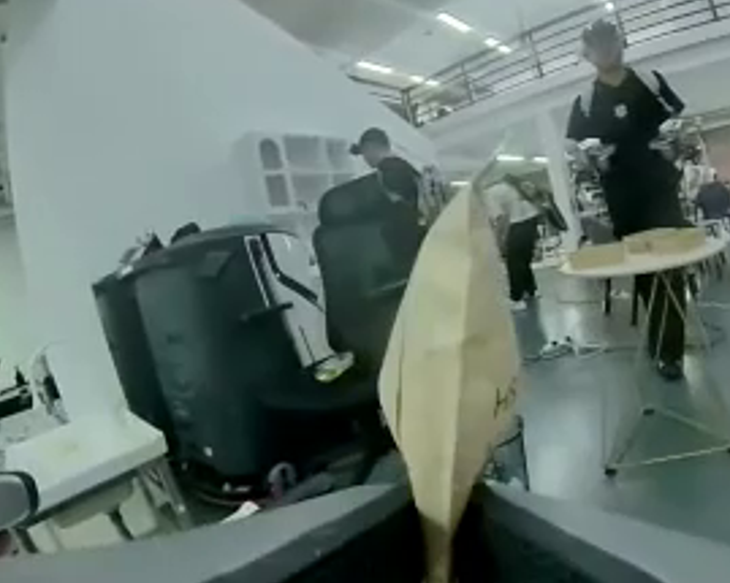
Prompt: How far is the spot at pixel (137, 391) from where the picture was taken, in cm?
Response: Somewhere near 188 centimetres.

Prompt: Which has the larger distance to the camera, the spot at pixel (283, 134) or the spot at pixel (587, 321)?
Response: Probably the spot at pixel (283, 134).

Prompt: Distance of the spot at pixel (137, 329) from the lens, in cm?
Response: 182 centimetres or so.

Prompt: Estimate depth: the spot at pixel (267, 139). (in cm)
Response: About 309 centimetres from the camera.

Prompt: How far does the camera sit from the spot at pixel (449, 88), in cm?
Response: Looks like 693 centimetres.

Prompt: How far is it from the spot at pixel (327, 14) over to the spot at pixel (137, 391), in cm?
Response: Roughly 754 centimetres.

